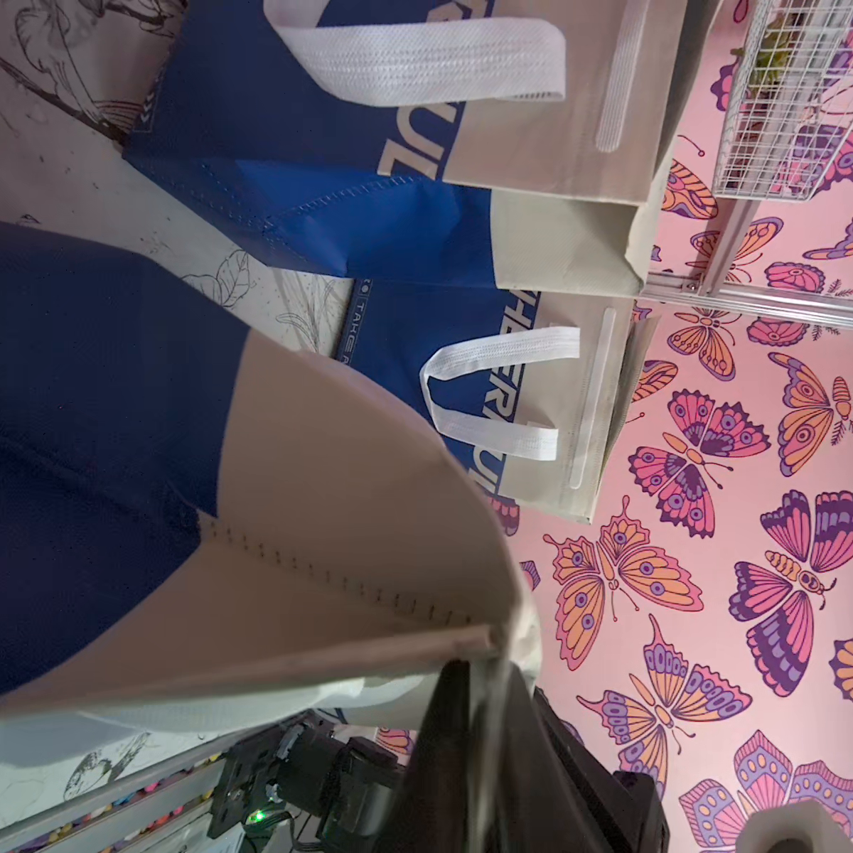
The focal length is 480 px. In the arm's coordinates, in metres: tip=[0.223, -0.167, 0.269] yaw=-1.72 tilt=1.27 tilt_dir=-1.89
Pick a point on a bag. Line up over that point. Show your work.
Bag: pixel (410, 205)
Spot straight below the gripper: left of the picture
Error right in the picture ≈ 0.214 m
Error up in the picture ≈ 0.029 m
Picture right, in the arm's axes = (cos(yaw), sin(yaw)) = (cos(-1.72), sin(-1.72)) = (-0.149, -0.989)
Picture up, in the arm's axes = (-sin(yaw), cos(yaw)) = (0.989, -0.149)
Move = error right × picture right + error up × picture up = 0.214 × (-0.149, -0.989) + 0.029 × (0.989, -0.149) = (-0.003, -0.216) m
Goal = tip + move = (0.223, -0.167) + (-0.003, -0.216) = (0.220, -0.383) m
Length of the move = √((-0.003)² + (-0.216)²) = 0.216 m
Already lined up (within 0.02 m)? 0.216 ≥ 0.02, so no
